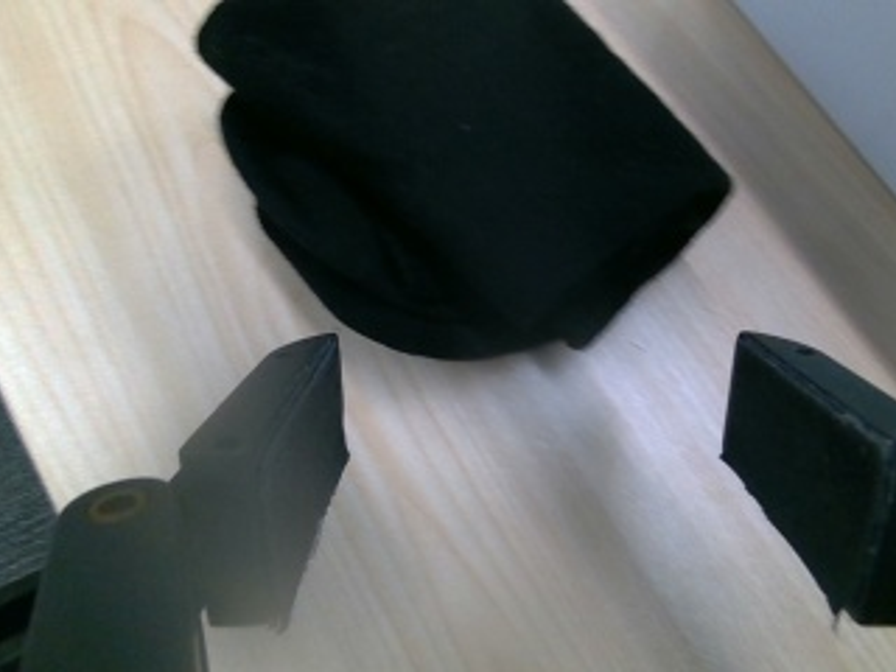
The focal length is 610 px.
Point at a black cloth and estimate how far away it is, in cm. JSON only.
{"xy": [483, 183], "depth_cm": 12.0}
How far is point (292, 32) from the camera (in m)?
0.128
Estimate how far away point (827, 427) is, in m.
0.076
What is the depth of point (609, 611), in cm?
13.9
